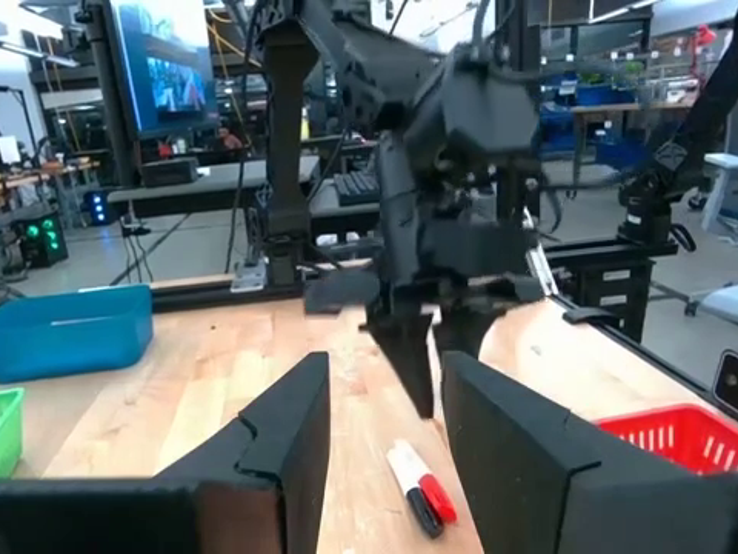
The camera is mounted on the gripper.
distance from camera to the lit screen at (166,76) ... 117.9 cm
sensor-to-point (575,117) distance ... 494.5 cm
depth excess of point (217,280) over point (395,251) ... 46.3 cm
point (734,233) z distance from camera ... 240.7 cm
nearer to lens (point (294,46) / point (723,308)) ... Point (294,46)
